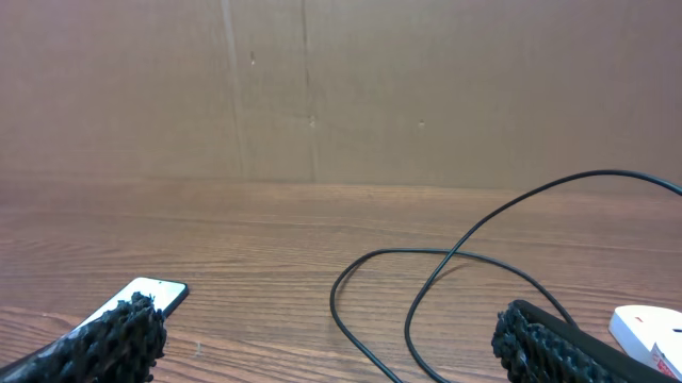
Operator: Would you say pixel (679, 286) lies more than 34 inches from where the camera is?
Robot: No
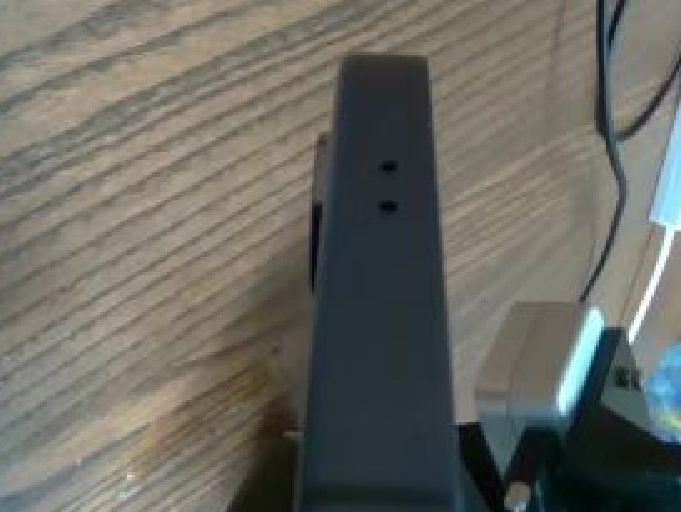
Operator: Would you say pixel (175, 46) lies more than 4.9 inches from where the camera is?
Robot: Yes
